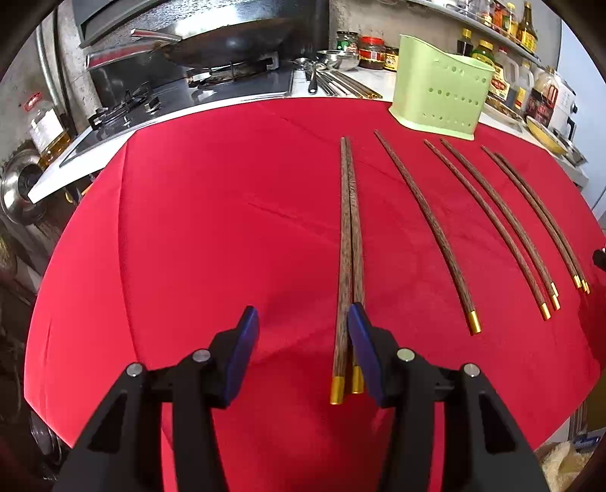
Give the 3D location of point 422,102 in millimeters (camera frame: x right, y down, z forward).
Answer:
(161, -204, 234)

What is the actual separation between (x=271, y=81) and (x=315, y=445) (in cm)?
56.2

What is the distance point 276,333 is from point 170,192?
0.181 metres

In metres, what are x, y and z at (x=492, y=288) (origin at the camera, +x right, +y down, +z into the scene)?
(0.149, 0.026, 0.137)

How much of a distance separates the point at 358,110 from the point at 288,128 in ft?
0.400

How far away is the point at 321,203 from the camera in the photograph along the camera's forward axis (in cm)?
18.7

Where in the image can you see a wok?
(212, 49)

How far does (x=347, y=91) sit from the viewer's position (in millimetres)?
366

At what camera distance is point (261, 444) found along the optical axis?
9.4 cm

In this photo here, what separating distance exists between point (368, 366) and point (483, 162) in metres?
0.322

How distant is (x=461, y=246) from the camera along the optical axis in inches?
6.27

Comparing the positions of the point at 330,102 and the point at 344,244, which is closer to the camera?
the point at 344,244

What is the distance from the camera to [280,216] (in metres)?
0.181

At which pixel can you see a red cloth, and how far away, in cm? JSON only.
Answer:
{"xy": [189, 227], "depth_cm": 17.9}

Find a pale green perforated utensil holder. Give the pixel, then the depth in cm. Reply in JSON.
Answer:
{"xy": [439, 98], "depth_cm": 22.2}

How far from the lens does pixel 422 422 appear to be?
43mm

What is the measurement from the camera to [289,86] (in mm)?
375

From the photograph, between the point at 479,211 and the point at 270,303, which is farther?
the point at 479,211

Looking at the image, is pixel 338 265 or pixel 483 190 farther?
pixel 483 190

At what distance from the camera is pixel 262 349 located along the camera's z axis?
126mm
